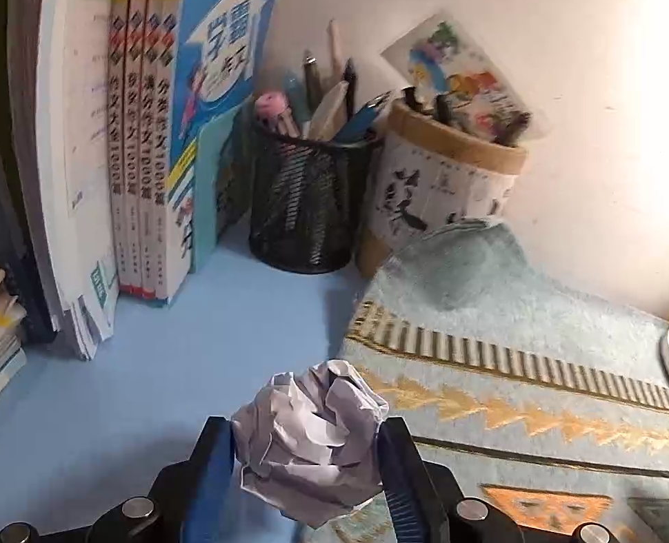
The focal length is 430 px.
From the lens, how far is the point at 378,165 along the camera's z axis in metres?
0.264

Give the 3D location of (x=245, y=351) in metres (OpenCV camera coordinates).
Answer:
(-0.048, 0.043, 0.222)

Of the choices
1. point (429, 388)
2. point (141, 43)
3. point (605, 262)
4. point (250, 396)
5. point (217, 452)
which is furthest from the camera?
point (605, 262)

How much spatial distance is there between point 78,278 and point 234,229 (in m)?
0.167

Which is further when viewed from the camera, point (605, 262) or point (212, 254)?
point (605, 262)

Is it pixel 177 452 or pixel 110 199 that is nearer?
pixel 177 452

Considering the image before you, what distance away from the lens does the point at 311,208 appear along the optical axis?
27.8cm

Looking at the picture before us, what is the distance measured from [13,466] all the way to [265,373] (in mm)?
136

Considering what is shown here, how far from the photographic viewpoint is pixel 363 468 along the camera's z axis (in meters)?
0.109

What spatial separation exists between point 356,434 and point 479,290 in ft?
0.649

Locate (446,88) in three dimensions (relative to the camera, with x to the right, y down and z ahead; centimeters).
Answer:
(7.3, -11.9, 25.1)

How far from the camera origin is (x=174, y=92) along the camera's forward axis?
0.558 feet

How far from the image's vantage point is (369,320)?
0.244 meters

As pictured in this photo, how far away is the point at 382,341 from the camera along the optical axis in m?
0.242

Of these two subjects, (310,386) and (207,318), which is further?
(207,318)

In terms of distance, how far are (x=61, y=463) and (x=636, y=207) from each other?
0.432 m

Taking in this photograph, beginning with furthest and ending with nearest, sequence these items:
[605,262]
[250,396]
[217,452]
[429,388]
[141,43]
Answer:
[605,262] > [429,388] > [250,396] > [141,43] > [217,452]

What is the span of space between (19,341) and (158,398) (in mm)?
84

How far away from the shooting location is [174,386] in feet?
0.631

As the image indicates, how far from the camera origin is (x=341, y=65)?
274 mm

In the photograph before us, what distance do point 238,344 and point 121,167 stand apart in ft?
0.375

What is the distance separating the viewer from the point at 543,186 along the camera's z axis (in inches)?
11.99

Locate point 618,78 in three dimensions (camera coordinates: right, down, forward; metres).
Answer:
(0.222, -0.156, 0.251)
